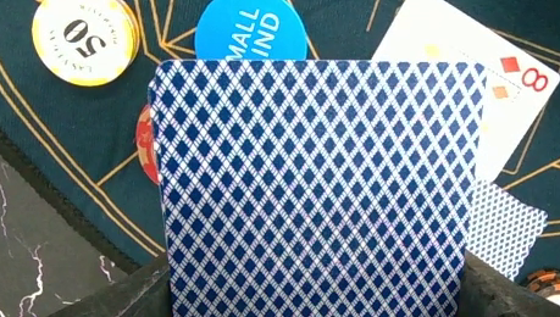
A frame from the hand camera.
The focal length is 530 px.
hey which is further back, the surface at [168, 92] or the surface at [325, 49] The surface at [325, 49].
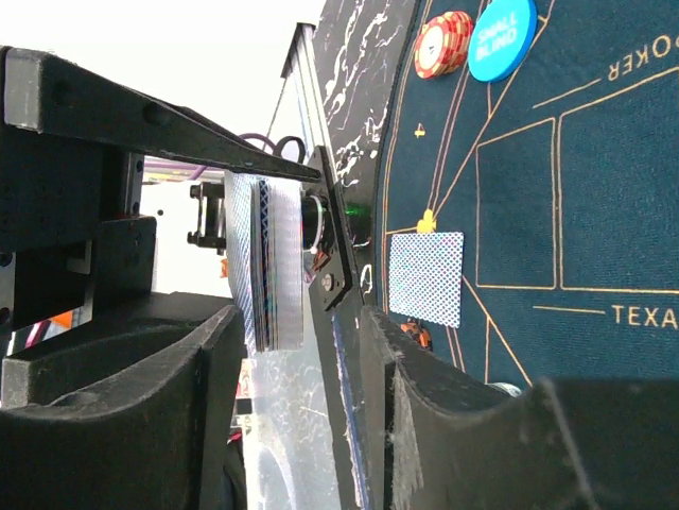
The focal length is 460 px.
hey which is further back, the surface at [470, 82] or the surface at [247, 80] The surface at [247, 80].
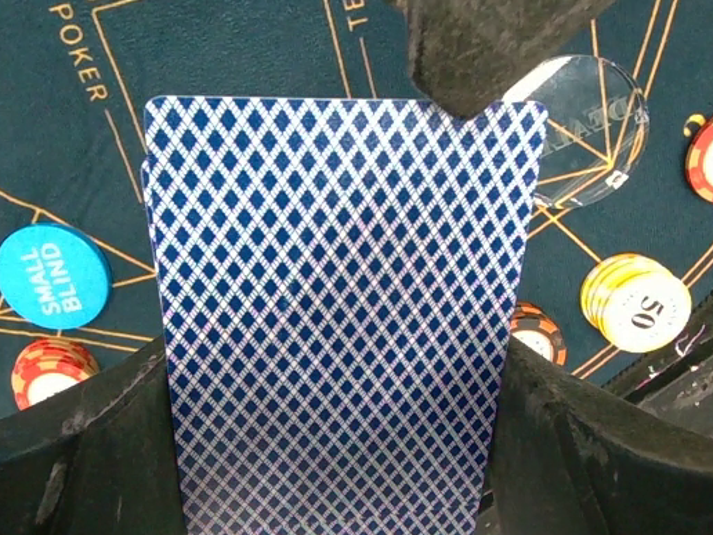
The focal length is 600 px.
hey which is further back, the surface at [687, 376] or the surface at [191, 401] The surface at [687, 376].
